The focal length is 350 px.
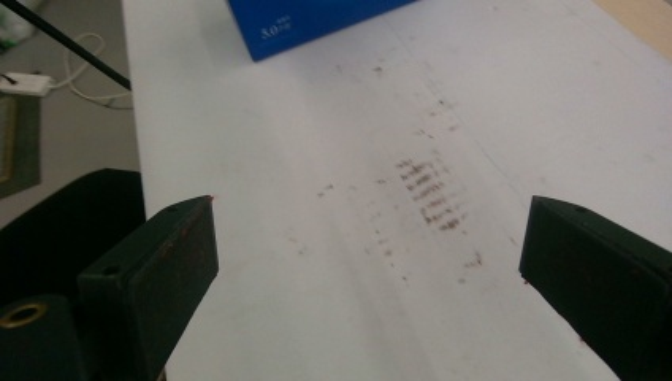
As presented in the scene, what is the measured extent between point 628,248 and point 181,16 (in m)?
0.51

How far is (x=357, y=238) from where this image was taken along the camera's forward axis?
0.914 feet

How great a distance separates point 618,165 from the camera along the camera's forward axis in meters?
0.28

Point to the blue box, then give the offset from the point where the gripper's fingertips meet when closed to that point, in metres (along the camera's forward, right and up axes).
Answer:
(309, 24), offset (0.259, -0.037, 0.185)

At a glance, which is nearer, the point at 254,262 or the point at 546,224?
the point at 546,224

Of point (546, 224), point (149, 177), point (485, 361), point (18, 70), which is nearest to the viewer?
point (546, 224)

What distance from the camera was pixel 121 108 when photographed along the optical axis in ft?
4.28

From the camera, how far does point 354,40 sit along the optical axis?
0.38 m

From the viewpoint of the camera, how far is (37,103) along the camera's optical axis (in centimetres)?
138.7

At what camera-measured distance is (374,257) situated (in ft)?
0.89

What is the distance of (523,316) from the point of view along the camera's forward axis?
0.24 m

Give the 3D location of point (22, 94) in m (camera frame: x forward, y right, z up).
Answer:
(1.421, -1.297, 0.396)

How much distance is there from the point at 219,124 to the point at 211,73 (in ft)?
0.25

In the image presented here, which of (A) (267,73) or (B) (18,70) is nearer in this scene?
(A) (267,73)

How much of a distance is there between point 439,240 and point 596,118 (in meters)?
0.19

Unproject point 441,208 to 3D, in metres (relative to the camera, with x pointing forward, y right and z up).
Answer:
(0.282, 0.087, -0.015)

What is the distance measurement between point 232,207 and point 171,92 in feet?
0.55

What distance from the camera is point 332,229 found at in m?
0.28
